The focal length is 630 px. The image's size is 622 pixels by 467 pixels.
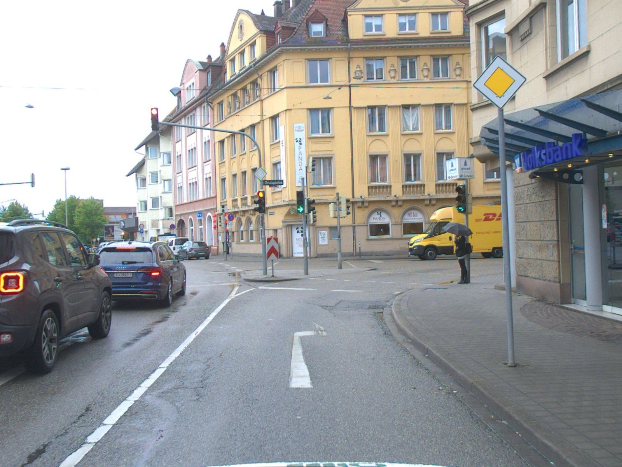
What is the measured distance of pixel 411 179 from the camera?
44800 mm

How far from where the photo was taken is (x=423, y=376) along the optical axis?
684cm

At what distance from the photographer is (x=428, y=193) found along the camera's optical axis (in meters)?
42.8

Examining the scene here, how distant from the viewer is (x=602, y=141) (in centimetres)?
893

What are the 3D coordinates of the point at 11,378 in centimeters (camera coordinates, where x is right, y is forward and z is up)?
(-319, 664, -146)

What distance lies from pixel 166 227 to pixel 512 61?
224 ft

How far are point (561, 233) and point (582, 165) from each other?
1770 mm

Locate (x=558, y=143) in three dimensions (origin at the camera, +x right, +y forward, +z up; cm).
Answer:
(375, 954, 129)

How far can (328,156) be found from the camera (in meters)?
43.0

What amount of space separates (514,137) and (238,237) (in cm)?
4396

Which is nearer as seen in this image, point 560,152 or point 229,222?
point 560,152

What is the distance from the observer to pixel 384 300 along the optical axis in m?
15.1

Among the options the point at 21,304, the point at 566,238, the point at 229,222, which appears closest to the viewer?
the point at 21,304

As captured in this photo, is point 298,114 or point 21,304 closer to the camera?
point 21,304

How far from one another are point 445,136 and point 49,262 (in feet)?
126

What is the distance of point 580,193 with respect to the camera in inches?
487

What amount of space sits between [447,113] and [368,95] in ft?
18.6

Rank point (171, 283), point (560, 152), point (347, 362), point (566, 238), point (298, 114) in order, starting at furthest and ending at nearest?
point (298, 114) → point (171, 283) → point (566, 238) → point (560, 152) → point (347, 362)

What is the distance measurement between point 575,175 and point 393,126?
31996 millimetres

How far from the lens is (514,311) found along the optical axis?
11376 millimetres

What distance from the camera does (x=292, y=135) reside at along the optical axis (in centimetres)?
4284

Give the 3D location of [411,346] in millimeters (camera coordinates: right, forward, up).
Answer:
(1379, 8631, -1481)

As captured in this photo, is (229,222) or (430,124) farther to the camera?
(229,222)
